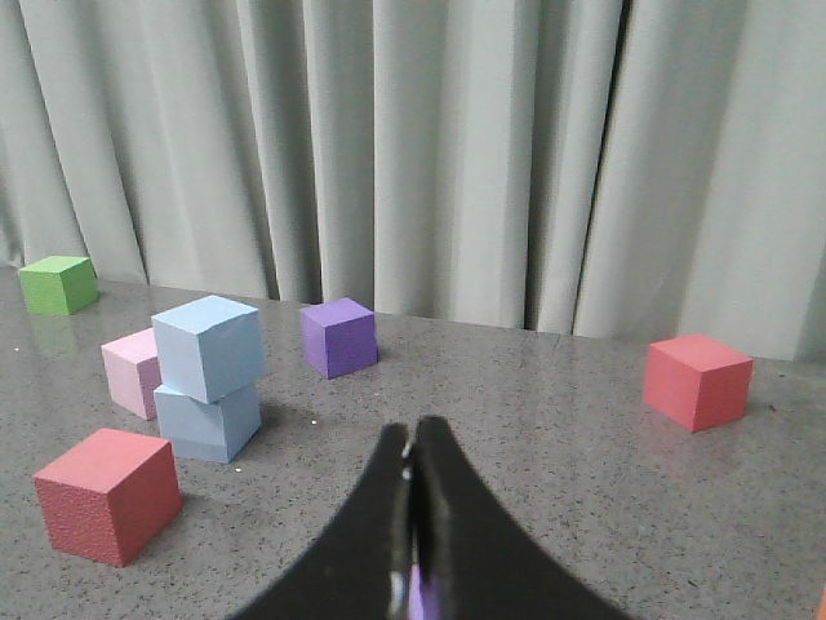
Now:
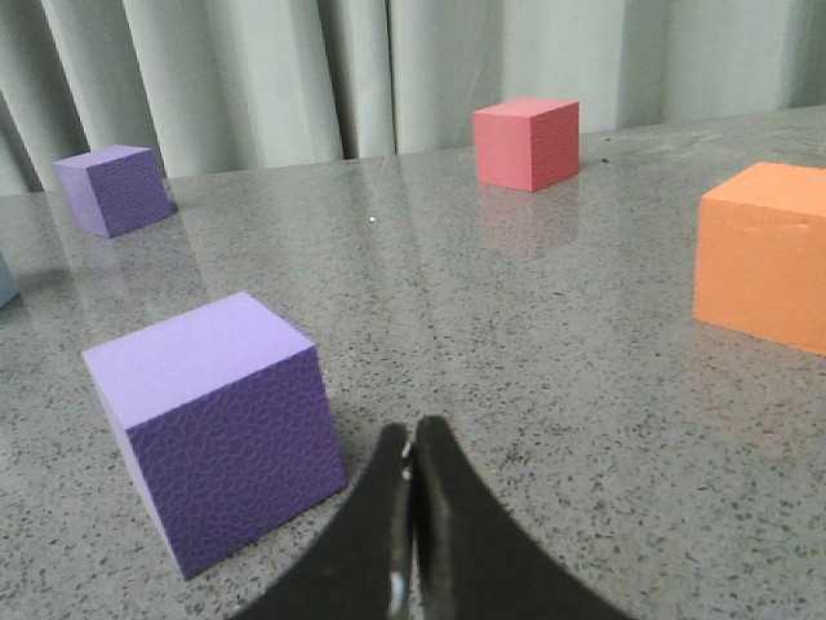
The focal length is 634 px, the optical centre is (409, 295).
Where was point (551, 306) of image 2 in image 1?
[683, 597]
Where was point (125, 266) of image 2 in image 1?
[339, 420]
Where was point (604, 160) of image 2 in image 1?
[771, 408]
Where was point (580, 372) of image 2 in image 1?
out of view
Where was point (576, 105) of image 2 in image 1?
[749, 363]
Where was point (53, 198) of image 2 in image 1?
[286, 311]
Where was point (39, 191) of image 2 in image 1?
[274, 296]
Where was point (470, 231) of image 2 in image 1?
[625, 470]
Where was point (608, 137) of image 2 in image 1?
[783, 373]
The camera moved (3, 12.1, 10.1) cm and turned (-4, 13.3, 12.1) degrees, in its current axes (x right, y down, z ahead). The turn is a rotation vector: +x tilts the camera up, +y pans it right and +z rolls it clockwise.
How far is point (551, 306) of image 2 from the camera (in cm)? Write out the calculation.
In image 1: (683, 597)
Lens distortion: small
With the camera's turn undone = (683, 597) rotated by (4, -13.3, -12.1) degrees = (564, 482)
Parallax in y = 482 - 306 = 176 px
Pixels from centre = 482 - 295 = 187 px
Depth = (focal length × move down - pixels from centre × move ahead) / parallax = (634 × 12.1 - 187 × 10.1) / 176 = (7671.4 - 1888.7) / 176 = 5782.7 / 176 = 32.9 cm
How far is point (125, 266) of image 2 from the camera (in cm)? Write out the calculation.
In image 1: (339, 420)
Lens distortion: small
With the camera's turn undone = (339, 420) rotated by (4, -13.3, -12.1) degrees = (211, 408)
Parallax in y = 408 - 266 = 142 px
Pixels from centre = 408 - 295 = 113 px
Depth = (focal length × move down - pixels from centre × move ahead) / parallax = (634 × 12.1 - 113 × 10.1) / 142 = (7671.4 - 1141.3) / 142 = 6530.1 / 142 = 46.0 cm
